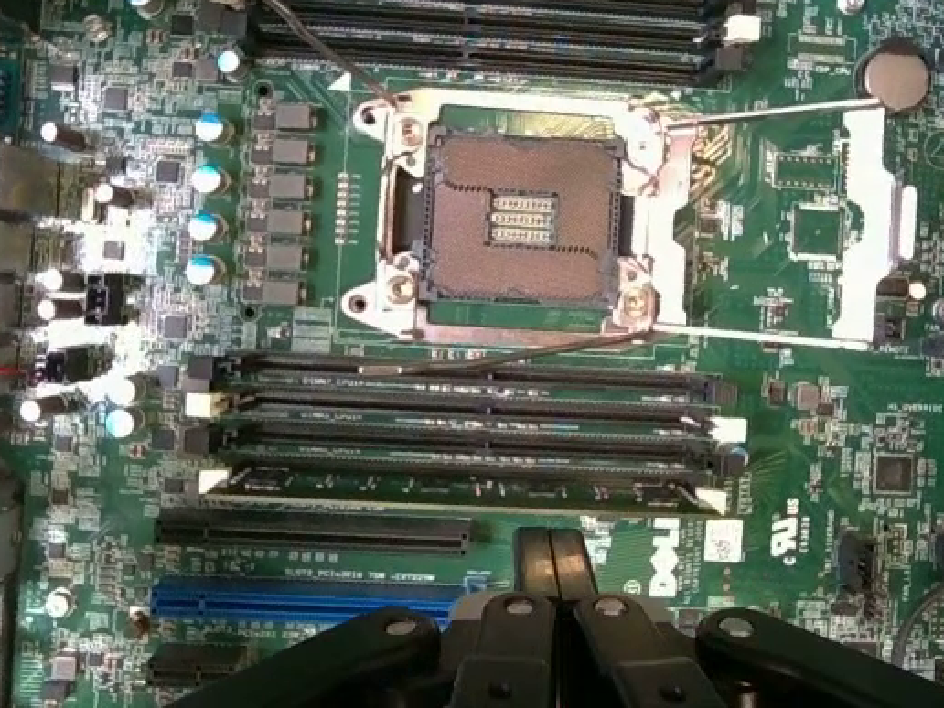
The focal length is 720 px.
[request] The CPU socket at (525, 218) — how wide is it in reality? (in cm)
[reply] Something like 5.7 cm.
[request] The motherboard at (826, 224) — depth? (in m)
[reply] The depth is 0.224 m.
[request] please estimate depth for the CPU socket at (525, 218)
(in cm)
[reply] Close to 21.8 cm.
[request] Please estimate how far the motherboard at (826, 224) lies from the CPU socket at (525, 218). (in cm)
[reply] 9.4 cm or so.
